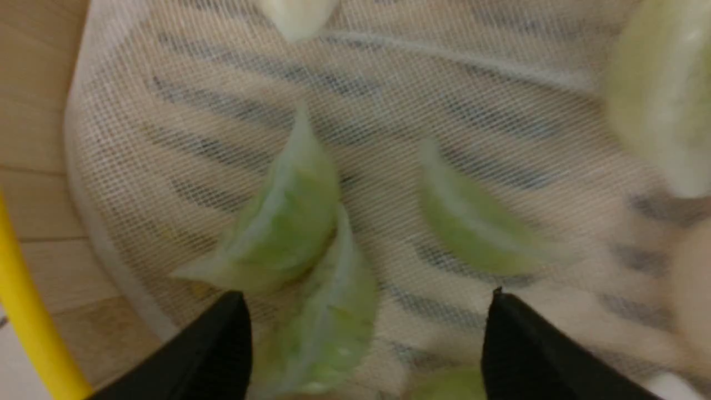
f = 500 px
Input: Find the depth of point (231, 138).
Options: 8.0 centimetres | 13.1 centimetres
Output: 13.1 centimetres
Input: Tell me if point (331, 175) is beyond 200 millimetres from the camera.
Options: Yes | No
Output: No
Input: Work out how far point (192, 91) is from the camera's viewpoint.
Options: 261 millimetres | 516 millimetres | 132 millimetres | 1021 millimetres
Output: 132 millimetres
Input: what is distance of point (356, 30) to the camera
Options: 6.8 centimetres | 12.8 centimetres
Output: 12.8 centimetres
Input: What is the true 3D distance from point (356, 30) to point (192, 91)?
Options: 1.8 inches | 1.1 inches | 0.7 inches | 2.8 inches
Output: 1.8 inches
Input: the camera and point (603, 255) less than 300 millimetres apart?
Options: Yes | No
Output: Yes
